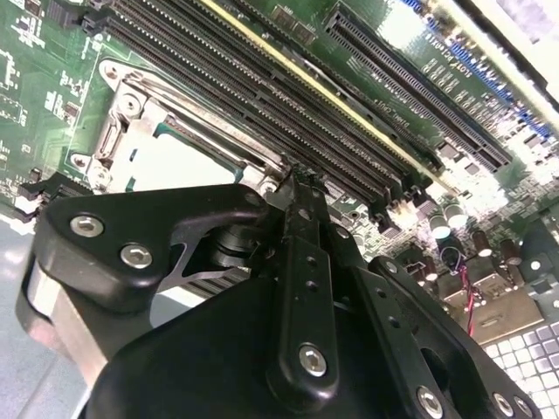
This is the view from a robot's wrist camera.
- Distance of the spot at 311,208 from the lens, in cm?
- ~12.6 cm.
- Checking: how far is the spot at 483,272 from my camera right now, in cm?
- ~17.3 cm.
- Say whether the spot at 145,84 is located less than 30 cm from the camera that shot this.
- Yes.
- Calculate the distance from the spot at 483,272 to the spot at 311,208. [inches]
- ~4.2 in.
